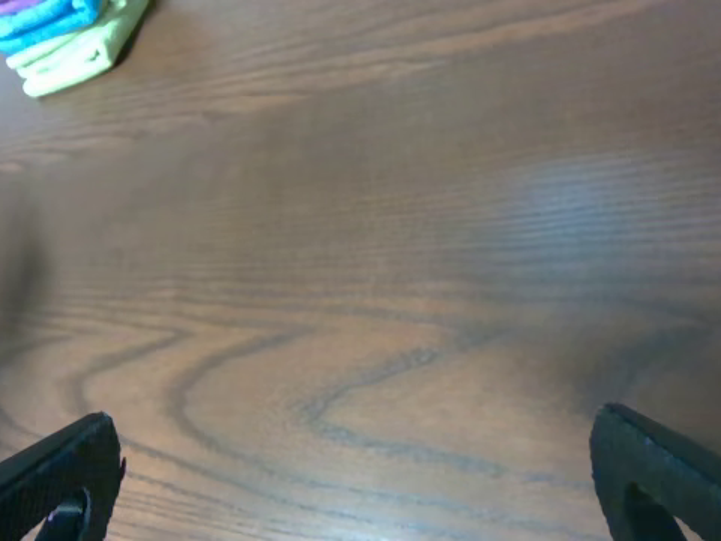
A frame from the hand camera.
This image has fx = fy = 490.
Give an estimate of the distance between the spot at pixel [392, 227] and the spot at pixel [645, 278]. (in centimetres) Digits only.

12.8

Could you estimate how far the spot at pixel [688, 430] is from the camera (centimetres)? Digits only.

19.2

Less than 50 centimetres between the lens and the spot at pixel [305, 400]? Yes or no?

Yes

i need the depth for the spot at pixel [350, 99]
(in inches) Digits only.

13.3

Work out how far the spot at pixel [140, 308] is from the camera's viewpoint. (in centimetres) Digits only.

34.0

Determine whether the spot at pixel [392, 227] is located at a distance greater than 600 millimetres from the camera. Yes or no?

No

